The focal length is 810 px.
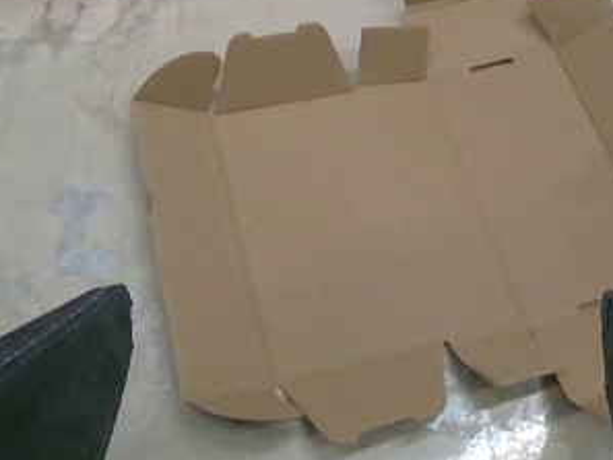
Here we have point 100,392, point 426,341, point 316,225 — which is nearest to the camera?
point 100,392

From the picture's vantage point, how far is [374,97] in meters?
0.506

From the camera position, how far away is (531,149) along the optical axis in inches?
19.39

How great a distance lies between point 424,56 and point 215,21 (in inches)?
5.44

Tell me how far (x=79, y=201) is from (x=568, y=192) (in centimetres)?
28.4

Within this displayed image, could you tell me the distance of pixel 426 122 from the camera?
1.633 feet

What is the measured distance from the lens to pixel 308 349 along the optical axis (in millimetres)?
423

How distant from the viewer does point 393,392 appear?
1.355 ft

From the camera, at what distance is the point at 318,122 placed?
1.617 ft

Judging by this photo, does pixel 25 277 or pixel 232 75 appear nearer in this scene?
pixel 25 277

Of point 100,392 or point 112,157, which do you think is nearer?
point 100,392

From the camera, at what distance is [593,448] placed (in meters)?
0.404

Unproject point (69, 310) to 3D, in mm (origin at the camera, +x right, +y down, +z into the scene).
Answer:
(-37, 13, 134)

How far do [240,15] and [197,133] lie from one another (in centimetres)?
9.9

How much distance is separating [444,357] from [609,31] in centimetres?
23.7

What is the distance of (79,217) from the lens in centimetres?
45.2

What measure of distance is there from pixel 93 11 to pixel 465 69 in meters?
0.243

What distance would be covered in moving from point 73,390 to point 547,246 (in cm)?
37.6

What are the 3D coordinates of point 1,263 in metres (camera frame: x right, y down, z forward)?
(-0.156, 0.016, 0.438)

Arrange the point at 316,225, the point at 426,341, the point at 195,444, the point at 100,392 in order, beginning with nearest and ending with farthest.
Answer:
the point at 100,392 → the point at 195,444 → the point at 426,341 → the point at 316,225

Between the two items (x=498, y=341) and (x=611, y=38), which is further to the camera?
(x=611, y=38)

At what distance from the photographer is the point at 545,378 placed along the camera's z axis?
421 mm

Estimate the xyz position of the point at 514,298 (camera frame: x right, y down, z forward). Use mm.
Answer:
(117, 38, 443)
